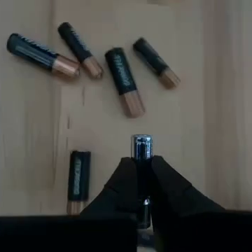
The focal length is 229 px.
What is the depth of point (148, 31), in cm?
17.3
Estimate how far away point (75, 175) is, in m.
0.146
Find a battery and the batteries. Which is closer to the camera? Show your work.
Battery: at (141, 148), depth: about 9.9 cm
Batteries: at (124, 80), depth: about 15.4 cm
Depths: 9.9 < 15.4
Answer: battery
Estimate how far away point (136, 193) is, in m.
0.070
